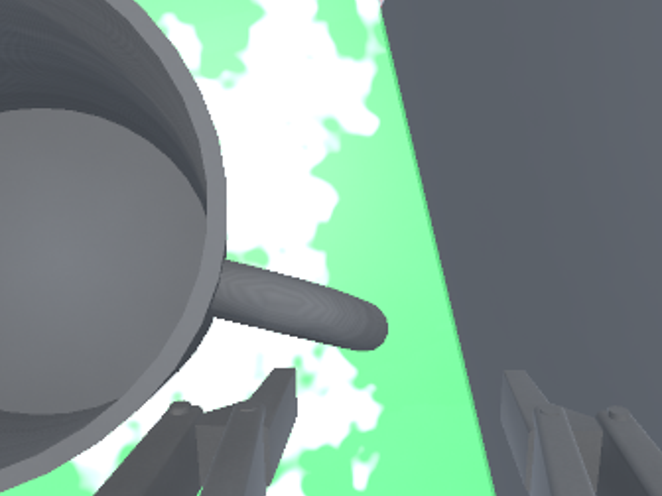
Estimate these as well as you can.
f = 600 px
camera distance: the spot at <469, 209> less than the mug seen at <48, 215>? No.
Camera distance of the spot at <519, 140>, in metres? ~0.69m.
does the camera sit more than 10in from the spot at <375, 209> No.
